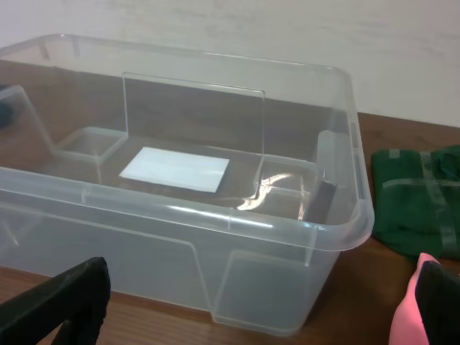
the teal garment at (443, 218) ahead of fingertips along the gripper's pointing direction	19 centimetres
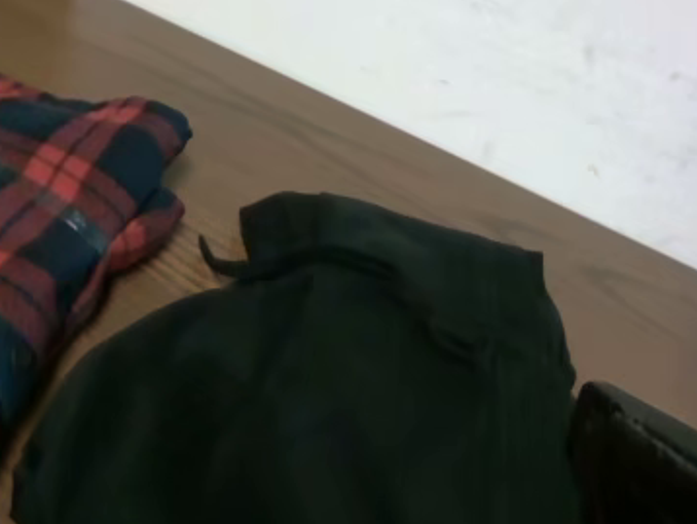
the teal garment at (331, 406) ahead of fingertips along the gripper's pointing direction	12 centimetres
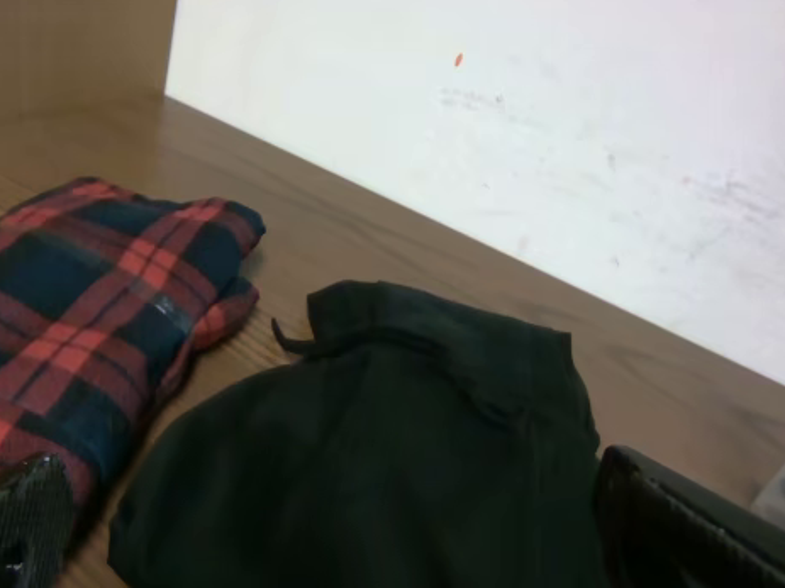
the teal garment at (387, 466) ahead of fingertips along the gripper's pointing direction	12 centimetres
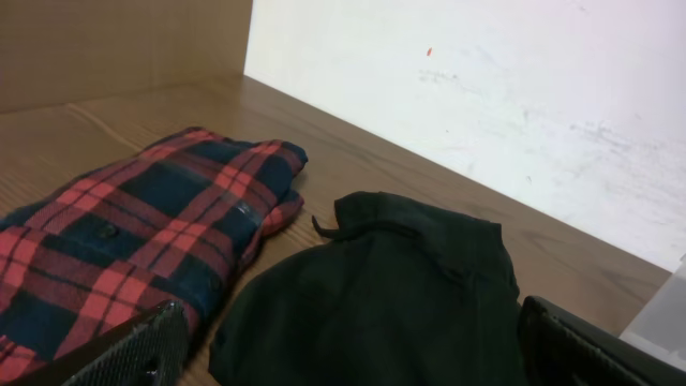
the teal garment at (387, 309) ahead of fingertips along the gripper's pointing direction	12 centimetres
